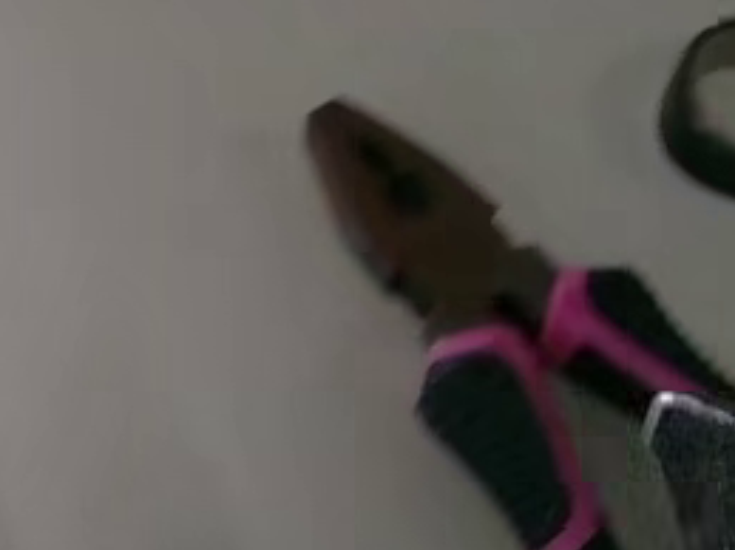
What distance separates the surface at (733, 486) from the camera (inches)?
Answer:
~3.8 inches
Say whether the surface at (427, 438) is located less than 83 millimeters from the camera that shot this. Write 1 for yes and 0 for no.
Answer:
0
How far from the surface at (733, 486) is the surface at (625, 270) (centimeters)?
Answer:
~12.0 centimeters
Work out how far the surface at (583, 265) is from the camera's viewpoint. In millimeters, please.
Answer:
~221 millimeters
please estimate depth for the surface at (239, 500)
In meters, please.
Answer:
~0.188 meters
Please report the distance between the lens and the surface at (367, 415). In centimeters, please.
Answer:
~19.9 centimeters
